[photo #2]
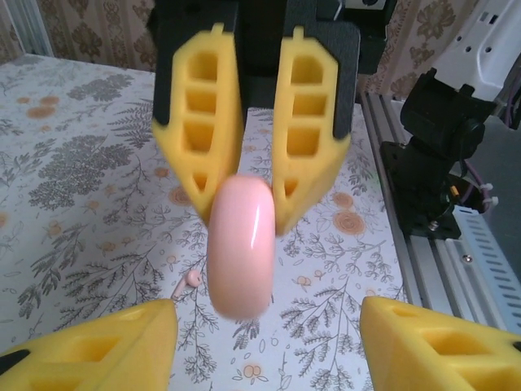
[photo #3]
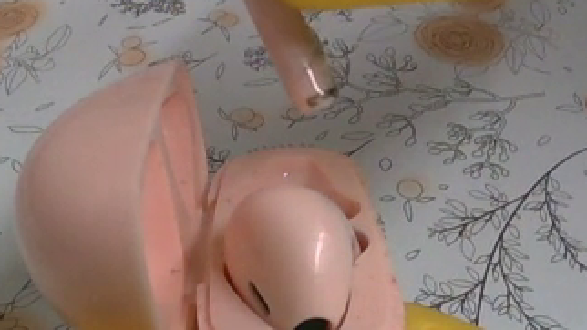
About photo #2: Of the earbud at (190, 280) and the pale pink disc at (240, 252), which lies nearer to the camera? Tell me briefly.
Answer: The pale pink disc, I think.
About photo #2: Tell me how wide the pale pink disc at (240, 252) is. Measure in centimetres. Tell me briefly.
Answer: Around 1.9 cm across.
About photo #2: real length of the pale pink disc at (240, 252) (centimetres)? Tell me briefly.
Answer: Around 4.5 cm, longest side.
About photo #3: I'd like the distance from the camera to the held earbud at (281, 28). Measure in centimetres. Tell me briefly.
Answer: Approximately 8.4 cm.
